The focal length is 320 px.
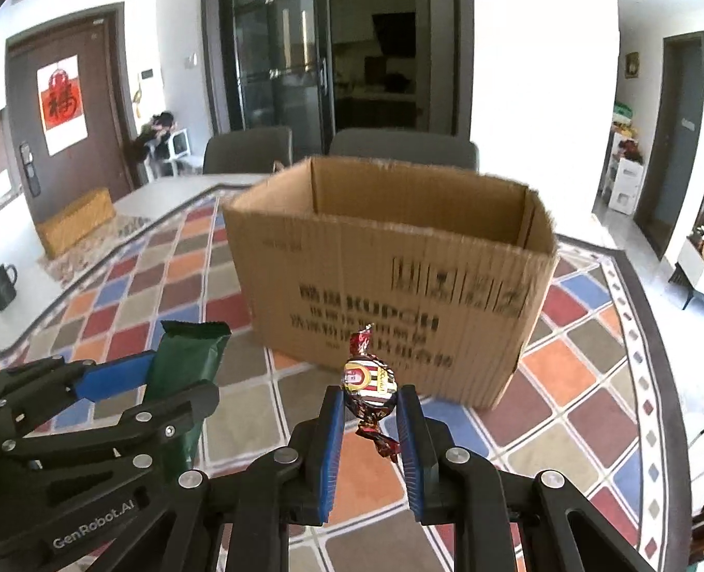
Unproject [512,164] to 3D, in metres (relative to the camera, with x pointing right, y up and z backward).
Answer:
(0.669, 0.529, -1.163)

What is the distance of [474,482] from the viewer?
2.44 inches

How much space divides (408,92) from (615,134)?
2318 millimetres

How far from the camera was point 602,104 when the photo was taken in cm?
81.3

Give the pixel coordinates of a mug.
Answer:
[1, 287]

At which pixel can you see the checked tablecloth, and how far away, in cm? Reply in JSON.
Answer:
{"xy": [588, 367], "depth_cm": 25.3}

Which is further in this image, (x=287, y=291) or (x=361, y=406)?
(x=287, y=291)

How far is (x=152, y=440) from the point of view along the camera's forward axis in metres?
0.087

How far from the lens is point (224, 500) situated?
2.43 inches

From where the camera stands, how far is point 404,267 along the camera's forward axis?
18.2 centimetres

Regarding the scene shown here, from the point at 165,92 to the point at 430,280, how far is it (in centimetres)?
249.7

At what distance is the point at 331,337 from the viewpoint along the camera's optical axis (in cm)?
25.1

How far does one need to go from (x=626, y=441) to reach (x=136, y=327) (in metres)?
0.564

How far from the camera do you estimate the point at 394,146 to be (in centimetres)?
68.9

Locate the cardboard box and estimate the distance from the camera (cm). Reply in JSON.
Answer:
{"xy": [392, 284], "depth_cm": 19.3}

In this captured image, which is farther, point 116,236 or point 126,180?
point 126,180

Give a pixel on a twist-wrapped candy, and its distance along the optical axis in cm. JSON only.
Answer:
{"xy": [368, 380], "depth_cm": 11.8}

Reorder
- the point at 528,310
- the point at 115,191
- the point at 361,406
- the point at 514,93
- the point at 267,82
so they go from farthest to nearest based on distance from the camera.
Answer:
the point at 115,191 > the point at 267,82 > the point at 514,93 > the point at 528,310 > the point at 361,406

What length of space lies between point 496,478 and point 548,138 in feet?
4.558

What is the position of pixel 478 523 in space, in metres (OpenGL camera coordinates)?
(0.026, -0.049, -0.049)

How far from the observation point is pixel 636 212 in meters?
2.240
